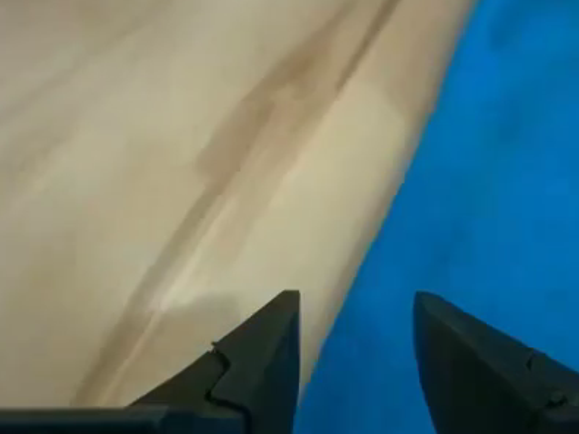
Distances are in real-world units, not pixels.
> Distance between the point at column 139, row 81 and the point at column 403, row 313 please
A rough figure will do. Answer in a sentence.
The point at column 403, row 313 lies at a distance from the point at column 139, row 81 of about 10 cm.
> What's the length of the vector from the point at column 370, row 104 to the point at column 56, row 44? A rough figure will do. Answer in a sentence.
The Euclidean distance from the point at column 370, row 104 to the point at column 56, row 44 measures 9 cm.
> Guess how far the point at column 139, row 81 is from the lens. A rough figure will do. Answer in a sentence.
The distance from the camera to the point at column 139, row 81 is 12 cm.
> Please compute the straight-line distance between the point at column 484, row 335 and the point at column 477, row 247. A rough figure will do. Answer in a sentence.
Taking depth into account, the point at column 484, row 335 and the point at column 477, row 247 are 9 cm apart.
